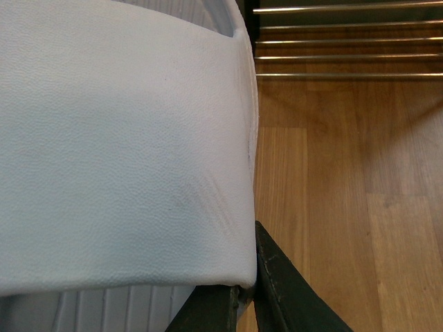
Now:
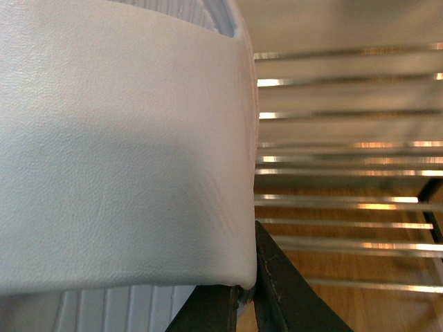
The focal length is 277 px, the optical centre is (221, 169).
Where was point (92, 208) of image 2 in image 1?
moved
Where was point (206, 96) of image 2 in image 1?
moved
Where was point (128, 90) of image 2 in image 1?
moved
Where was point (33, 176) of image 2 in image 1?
moved
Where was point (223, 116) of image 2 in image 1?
moved
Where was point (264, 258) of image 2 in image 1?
on the gripper
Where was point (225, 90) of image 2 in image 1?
moved
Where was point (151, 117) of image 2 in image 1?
moved
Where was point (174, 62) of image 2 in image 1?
moved
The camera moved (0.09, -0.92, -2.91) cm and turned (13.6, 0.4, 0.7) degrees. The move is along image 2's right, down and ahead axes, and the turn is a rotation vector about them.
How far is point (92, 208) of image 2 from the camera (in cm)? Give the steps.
Match in image 1: it moved, so can't triangulate
Estimated depth ≈ 5.8 cm
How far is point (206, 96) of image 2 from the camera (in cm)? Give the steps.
Match in image 1: it moved, so can't triangulate
Estimated depth ≈ 7.2 cm
